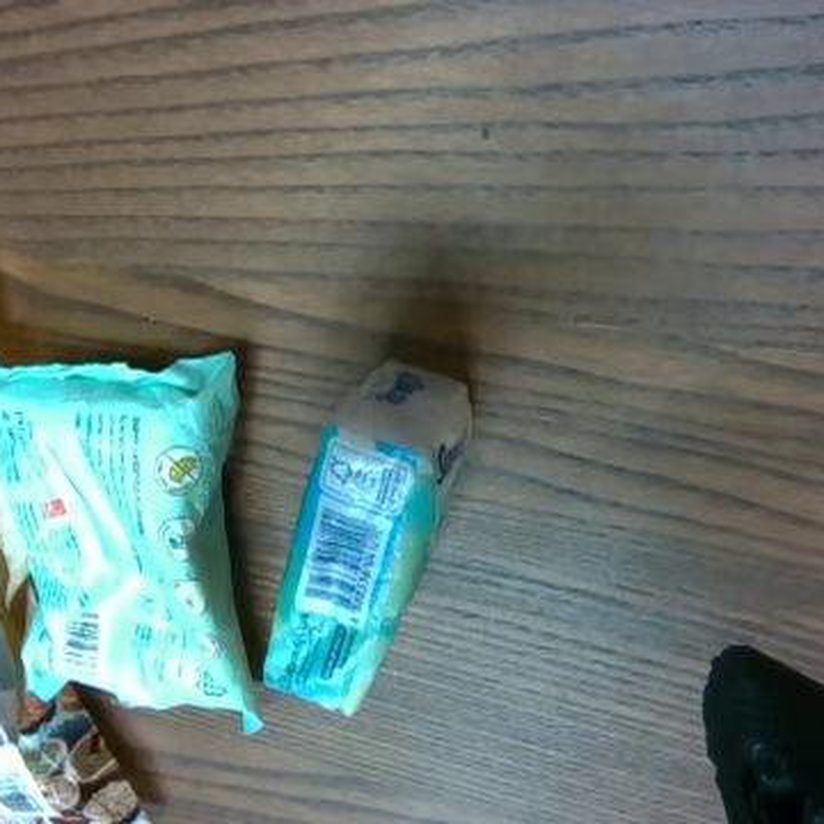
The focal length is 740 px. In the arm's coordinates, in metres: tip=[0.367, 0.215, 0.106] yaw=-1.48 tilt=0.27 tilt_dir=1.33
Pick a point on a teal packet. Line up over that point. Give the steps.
Teal packet: pixel (390, 458)
Where the gripper would land: (429, 483)
Error right in the image ≈ -0.008 m
Error up in the image ≈ 0.006 m
Image right, in the arm's axes = (cos(yaw), sin(yaw)) = (cos(-1.48), sin(-1.48)) = (0.091, -0.996)
Image up, in the arm's axes = (-sin(yaw), cos(yaw)) = (0.996, 0.091)
Move = error right · image right + error up · image up = -0.008 · (0.091, -0.996) + 0.006 · (0.996, 0.091) = (0.005, 0.009) m
New position = tip + move = (0.367, 0.215) + (0.005, 0.009) = (0.372, 0.224) m
Distance to move = √(0.005² + 0.009²) = 0.010 m
Lined up before the move (within 0.02 m)? 0.010 < 0.02, so yes
